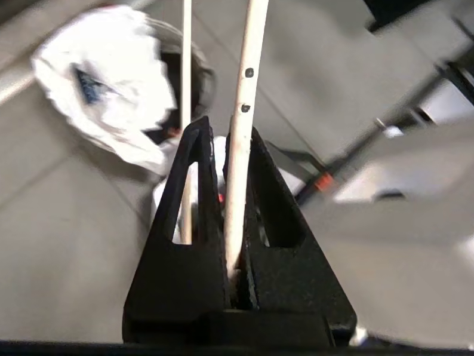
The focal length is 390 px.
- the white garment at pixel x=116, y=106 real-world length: 42.4 centimeters
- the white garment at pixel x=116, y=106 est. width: 27.5 centimeters
